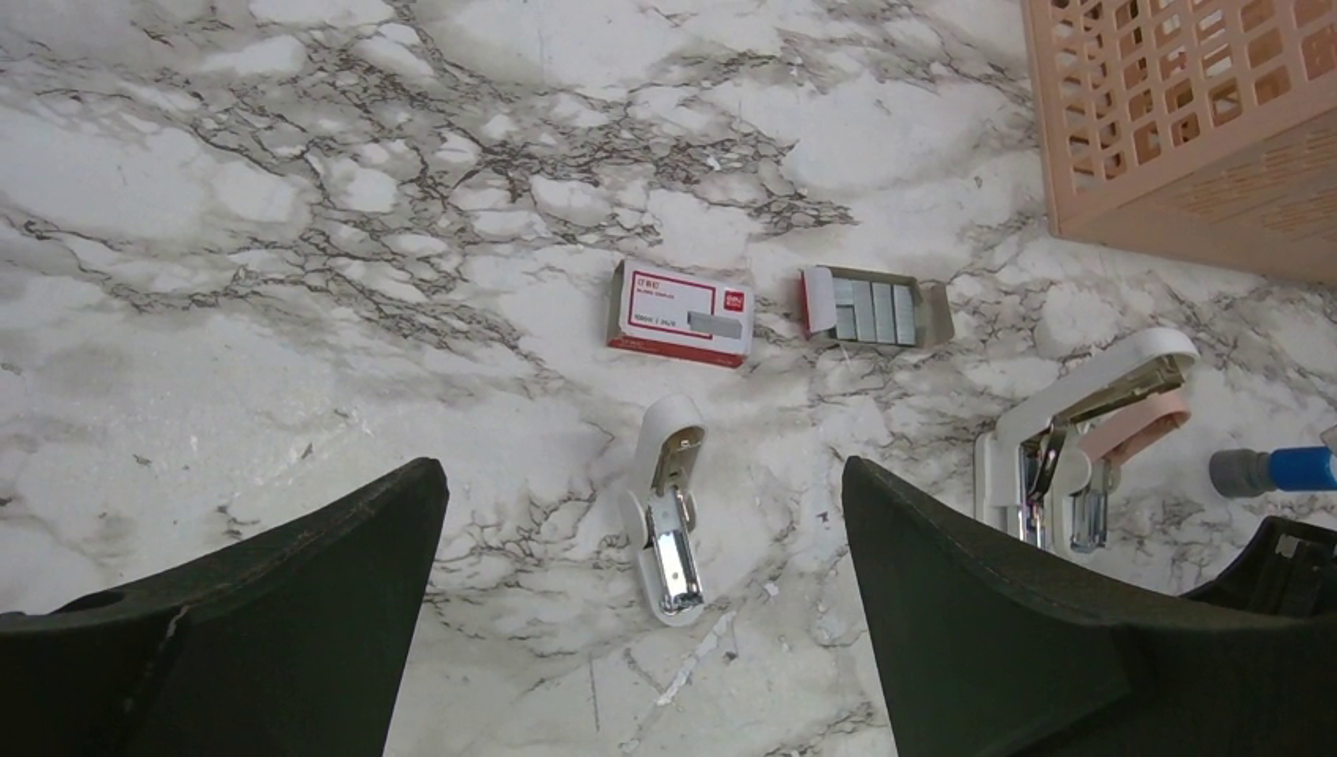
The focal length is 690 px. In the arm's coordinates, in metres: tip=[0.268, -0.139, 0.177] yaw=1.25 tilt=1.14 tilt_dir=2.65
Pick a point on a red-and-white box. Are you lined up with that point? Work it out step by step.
Red-and-white box: pixel (680, 314)
Spot straight below the gripper: (524, 512)
Gap right in the picture: about 0.066 m
Gap up in the picture: about 0.093 m
Picture right, in the arm's axes = (cos(yaw), sin(yaw)) = (cos(1.25), sin(1.25)) = (0.315, 0.949)
Picture up, in the arm's axes = (-sin(yaw), cos(yaw)) = (-0.949, 0.315)
Move = gap right * picture right + gap up * picture up = 0.066 * (0.315, 0.949) + 0.093 * (-0.949, 0.315) = (-0.067, 0.092) m
New position = tip + move = (0.268, -0.139) + (-0.067, 0.092) = (0.201, -0.047) m
Length of the move = sqrt((-0.067)^2 + 0.092^2) = 0.114 m
Lined up (within 0.02 m)? 0.114 >= 0.02, so no
